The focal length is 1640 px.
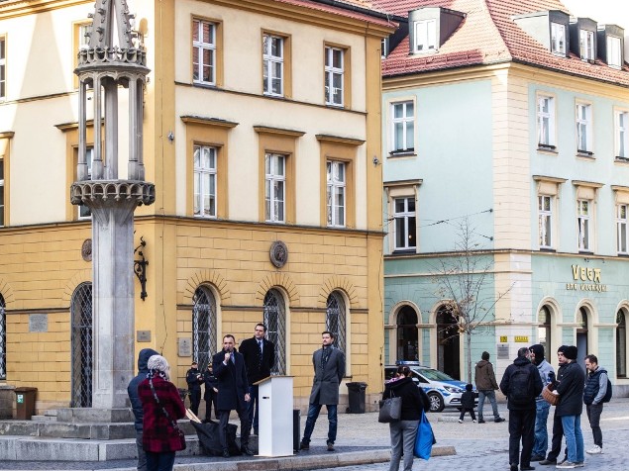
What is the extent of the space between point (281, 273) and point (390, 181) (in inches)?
474

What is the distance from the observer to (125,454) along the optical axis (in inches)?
901

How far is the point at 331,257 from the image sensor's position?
42.2m

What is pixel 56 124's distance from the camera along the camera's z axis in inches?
1579

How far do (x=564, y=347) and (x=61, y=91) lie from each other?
2034 centimetres

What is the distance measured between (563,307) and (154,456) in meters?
36.9

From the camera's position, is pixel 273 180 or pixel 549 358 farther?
pixel 549 358

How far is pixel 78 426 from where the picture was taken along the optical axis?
23722mm

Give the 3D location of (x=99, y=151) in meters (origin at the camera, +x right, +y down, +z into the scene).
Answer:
(-3.27, -1.27, 24.91)

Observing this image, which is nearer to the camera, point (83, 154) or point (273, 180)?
point (83, 154)

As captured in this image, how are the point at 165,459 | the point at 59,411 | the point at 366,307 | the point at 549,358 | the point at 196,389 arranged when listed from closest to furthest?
1. the point at 165,459
2. the point at 59,411
3. the point at 196,389
4. the point at 366,307
5. the point at 549,358

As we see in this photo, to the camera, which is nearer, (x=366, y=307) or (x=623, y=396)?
(x=366, y=307)

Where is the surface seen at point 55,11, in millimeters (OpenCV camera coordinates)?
(-6353, -5513, 40312)

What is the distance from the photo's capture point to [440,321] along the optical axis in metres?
51.3

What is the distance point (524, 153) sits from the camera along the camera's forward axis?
166 ft

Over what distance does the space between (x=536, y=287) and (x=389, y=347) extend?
16.8 feet

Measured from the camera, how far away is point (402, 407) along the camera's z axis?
809 inches

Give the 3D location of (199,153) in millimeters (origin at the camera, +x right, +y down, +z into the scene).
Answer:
(-2749, -1955, 39230)

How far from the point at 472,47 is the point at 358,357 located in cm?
1291

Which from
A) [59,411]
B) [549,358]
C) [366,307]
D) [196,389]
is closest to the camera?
[59,411]

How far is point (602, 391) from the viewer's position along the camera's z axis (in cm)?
2535

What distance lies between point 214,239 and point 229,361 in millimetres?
14987

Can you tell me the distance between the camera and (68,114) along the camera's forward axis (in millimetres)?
39856
